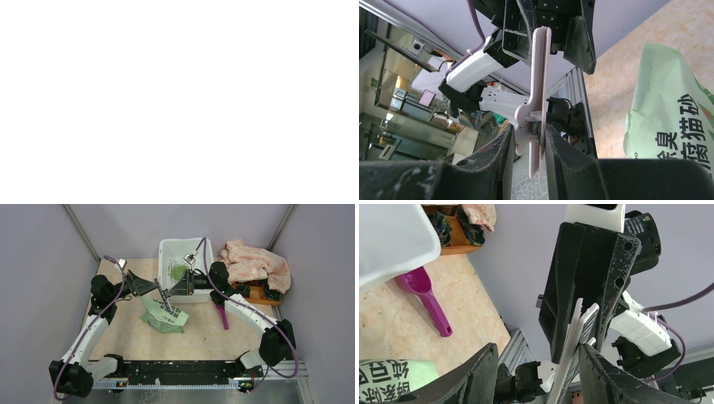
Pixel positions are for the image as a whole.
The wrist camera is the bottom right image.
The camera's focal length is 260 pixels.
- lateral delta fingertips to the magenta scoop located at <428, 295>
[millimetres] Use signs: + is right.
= -228
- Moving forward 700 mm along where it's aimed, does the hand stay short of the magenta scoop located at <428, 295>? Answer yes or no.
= No
